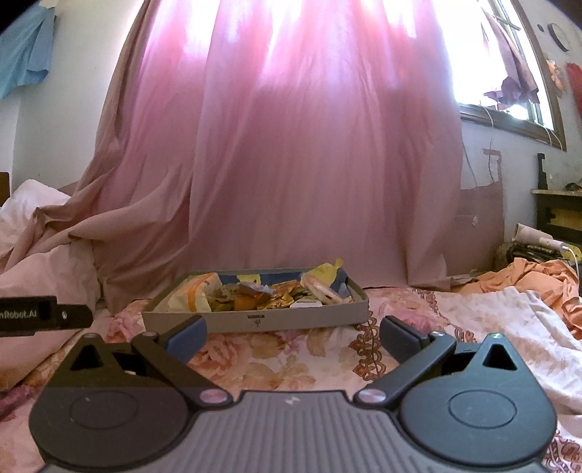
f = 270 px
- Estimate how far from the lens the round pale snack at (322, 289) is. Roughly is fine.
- 39 centimeters.
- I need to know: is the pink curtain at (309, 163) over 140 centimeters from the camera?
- No.
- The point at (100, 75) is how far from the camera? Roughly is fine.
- 69 centimeters.
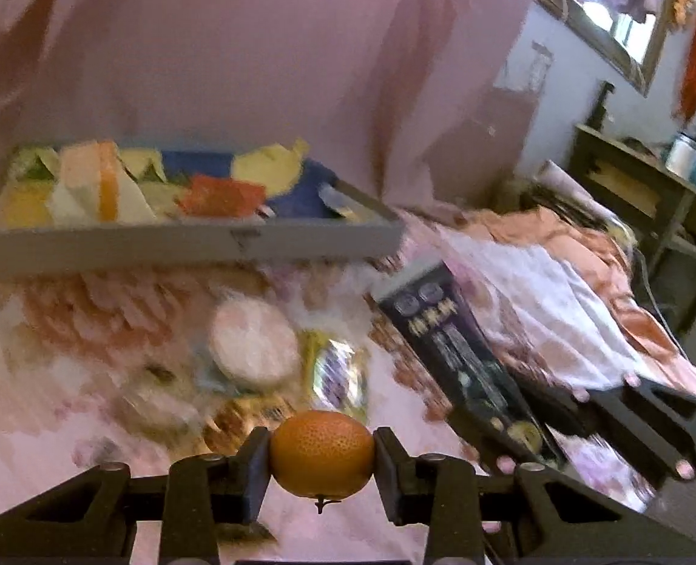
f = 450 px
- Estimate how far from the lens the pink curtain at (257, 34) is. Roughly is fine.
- 52 centimeters.
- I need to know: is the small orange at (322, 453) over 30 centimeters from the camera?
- No.
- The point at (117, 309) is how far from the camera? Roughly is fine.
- 31 centimeters.
